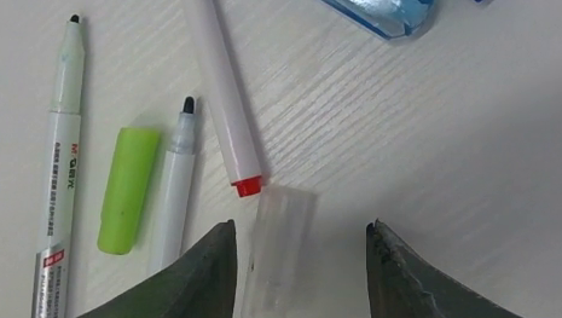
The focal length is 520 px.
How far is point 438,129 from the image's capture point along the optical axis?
0.144 m

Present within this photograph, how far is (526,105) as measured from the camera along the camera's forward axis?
13.8 centimetres

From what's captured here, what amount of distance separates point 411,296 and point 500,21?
0.086 m

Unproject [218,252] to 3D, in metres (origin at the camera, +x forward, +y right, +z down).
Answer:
(0.116, -0.014, 0.021)

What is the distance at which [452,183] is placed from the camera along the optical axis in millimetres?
144

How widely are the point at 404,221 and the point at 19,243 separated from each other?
13.4cm

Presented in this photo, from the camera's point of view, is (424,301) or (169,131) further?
(169,131)

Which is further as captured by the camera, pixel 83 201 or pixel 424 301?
pixel 83 201

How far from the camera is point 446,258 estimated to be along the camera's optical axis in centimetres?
14.6

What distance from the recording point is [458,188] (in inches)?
5.66

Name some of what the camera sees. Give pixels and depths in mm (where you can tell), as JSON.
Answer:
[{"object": "clear tubular plastic cap", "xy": [276, 250]}, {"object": "red-ended white marker", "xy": [212, 63], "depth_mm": 158}]

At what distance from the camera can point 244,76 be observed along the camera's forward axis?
0.523 feet

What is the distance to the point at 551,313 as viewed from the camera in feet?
0.455

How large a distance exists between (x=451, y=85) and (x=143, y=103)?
95 millimetres

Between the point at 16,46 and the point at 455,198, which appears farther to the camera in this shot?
the point at 16,46

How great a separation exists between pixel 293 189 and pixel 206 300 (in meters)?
0.065

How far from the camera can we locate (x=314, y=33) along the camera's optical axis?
15.3 cm

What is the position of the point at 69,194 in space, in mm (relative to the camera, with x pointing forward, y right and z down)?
(176, -70, 12)
